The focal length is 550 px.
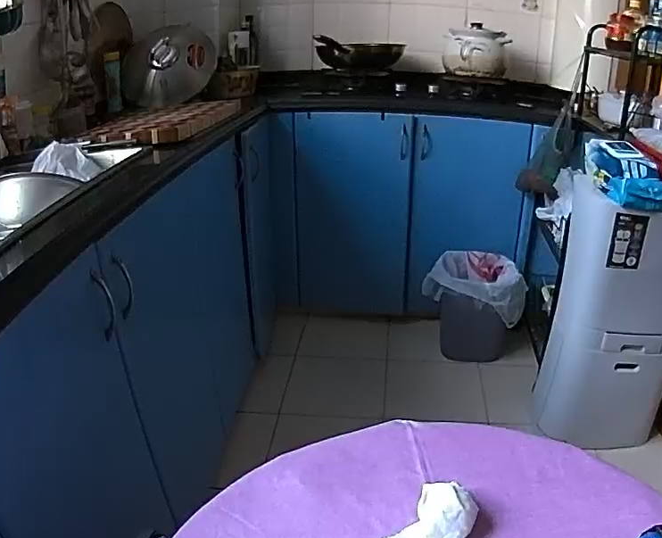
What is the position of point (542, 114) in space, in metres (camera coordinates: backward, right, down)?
(-1.642, 0.652, -0.522)

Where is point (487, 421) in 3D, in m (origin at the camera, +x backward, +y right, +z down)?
(-1.475, 0.443, 0.427)

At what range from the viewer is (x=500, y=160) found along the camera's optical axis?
66.55 inches

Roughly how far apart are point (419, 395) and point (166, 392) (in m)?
0.850

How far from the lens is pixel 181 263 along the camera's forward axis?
42.17 inches

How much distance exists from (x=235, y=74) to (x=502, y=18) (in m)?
1.059

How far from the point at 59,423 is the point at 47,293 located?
16.1cm

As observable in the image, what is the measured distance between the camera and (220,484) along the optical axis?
1257 millimetres

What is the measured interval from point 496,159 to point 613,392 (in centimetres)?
81.6

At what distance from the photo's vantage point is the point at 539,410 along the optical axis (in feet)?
4.623

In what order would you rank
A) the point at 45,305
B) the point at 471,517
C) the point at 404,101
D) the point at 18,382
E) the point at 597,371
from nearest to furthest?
the point at 471,517 → the point at 18,382 → the point at 45,305 → the point at 597,371 → the point at 404,101

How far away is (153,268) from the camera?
37.09 inches

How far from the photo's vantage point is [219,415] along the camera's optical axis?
1.295m

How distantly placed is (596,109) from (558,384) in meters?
0.843

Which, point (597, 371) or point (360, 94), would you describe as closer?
point (597, 371)

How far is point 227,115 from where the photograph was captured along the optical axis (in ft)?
4.451

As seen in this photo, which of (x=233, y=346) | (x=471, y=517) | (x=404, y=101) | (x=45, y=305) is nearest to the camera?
(x=471, y=517)

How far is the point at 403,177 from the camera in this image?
68.75 inches

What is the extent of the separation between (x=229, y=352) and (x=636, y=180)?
105.2 cm

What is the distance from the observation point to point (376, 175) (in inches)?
69.04

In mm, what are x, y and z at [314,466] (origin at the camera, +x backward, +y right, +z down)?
(-527, -19, 195)

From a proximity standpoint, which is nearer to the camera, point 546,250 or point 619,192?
point 619,192

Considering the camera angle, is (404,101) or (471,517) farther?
(404,101)
